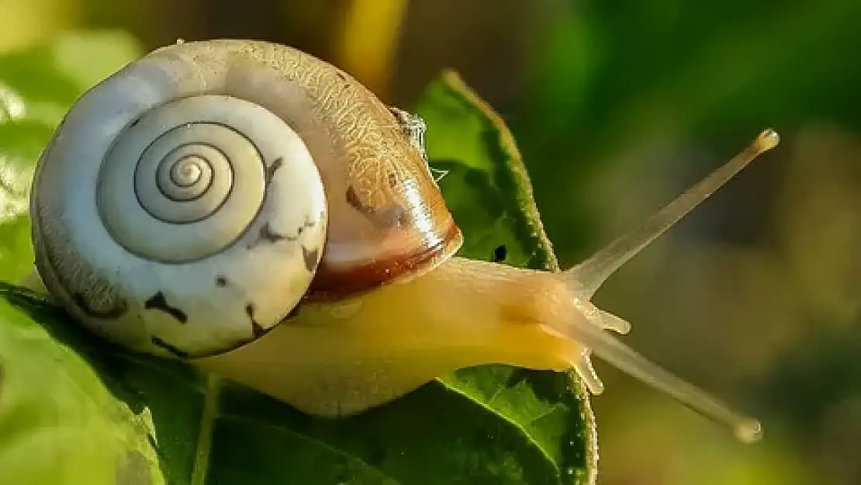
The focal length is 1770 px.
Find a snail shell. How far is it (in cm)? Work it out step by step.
Location: (227, 195)
Edge pixels: (34, 219), (430, 174)
Apparent size = sqrt((430 - 34)**2 + (219 - 174)**2) = 399 px
Real size ~ 1.4 cm
Depth = focal length * real size / apparent size = 1770 * 1.4 / 399 = 6.2 cm
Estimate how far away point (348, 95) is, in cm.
6.5
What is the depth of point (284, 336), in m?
0.066
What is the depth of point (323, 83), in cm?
6.5
